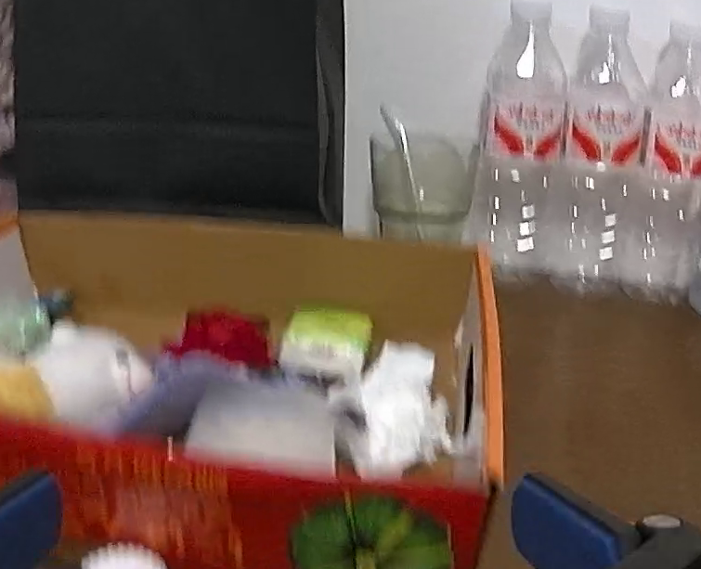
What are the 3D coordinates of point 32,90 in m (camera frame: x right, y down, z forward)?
(-0.252, -0.159, 0.497)

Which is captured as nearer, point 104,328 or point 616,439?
point 616,439

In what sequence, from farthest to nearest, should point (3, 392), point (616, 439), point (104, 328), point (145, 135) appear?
point (145, 135)
point (104, 328)
point (616, 439)
point (3, 392)

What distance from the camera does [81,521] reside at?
0.254 m

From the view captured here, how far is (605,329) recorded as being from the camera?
0.496 metres

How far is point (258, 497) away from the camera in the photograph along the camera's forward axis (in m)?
0.229

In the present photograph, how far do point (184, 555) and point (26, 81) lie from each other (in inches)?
16.26

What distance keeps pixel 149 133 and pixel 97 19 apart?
0.327ft

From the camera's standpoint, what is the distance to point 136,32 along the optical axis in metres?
0.475

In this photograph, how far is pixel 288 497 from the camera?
226 mm

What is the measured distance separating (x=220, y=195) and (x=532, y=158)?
23.8 cm

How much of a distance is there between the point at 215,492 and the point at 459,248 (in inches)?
9.60

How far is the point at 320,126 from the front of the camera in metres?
0.467

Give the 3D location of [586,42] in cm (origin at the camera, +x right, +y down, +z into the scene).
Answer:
(19.4, -19.6, 51.4)

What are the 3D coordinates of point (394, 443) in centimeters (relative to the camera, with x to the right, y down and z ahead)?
(2.0, 7.0, 30.1)

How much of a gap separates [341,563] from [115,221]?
307 millimetres

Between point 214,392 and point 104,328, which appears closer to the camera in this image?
point 214,392

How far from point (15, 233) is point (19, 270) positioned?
0.028 meters

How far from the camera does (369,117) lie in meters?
0.581

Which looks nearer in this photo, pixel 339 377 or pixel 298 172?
pixel 339 377

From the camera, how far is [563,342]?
47.3 cm

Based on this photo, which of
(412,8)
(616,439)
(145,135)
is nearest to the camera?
(616,439)

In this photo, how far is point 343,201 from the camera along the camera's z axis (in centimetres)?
59.7
